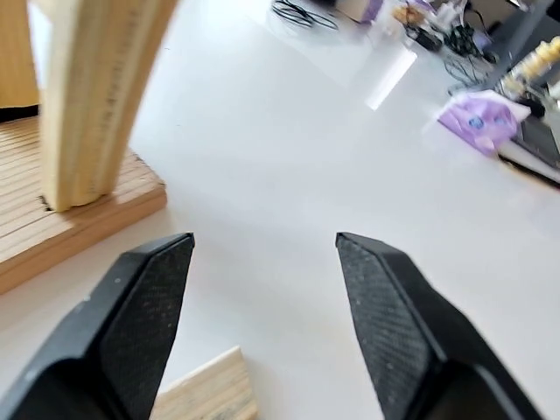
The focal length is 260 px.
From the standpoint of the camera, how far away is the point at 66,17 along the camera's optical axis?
0.279ft

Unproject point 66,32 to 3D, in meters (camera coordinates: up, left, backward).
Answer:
(0.065, 0.069, -0.088)

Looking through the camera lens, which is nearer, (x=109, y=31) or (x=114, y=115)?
(x=109, y=31)

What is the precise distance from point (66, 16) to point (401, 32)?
3.599ft

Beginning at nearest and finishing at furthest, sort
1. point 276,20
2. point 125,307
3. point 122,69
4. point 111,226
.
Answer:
1. point 125,307
2. point 122,69
3. point 111,226
4. point 276,20

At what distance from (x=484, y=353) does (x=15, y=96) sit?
27.8 centimetres

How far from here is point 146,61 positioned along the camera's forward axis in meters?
0.115

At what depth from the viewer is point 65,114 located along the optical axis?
111mm

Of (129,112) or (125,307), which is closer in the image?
(125,307)

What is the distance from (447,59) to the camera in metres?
0.882

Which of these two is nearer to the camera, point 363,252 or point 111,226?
point 363,252

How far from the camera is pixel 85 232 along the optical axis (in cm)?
17.0

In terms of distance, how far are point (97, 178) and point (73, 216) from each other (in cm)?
2.9

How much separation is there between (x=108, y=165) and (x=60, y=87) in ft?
0.188

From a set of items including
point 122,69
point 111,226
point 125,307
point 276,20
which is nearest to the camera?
point 125,307

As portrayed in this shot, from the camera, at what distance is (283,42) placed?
494mm

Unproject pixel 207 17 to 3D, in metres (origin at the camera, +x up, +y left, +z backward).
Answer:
(0.346, 0.105, -0.443)

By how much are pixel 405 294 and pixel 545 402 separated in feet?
1.033

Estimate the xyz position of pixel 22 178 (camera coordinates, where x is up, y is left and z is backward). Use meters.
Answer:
(0.030, 0.158, -0.167)

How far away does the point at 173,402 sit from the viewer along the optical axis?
13.5 cm

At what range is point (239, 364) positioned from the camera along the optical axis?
154 mm

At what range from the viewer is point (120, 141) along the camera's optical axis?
0.145 meters

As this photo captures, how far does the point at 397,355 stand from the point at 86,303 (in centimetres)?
7.3
